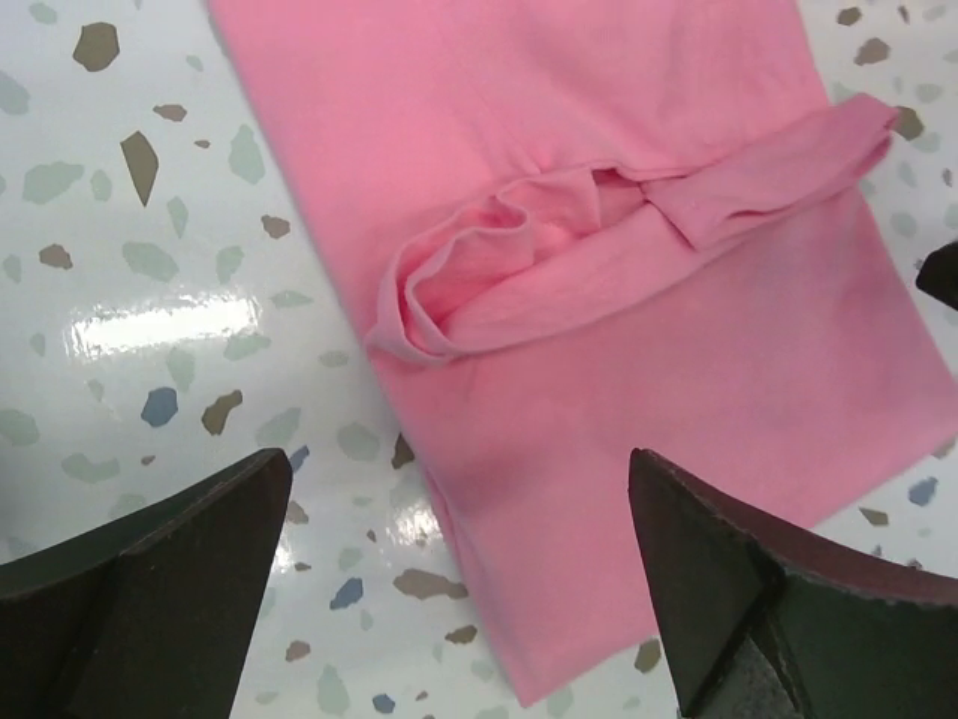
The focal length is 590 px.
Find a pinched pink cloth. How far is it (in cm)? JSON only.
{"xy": [587, 216], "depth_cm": 23.9}
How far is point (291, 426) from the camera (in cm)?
22.9
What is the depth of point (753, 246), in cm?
26.8
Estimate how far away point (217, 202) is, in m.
0.222
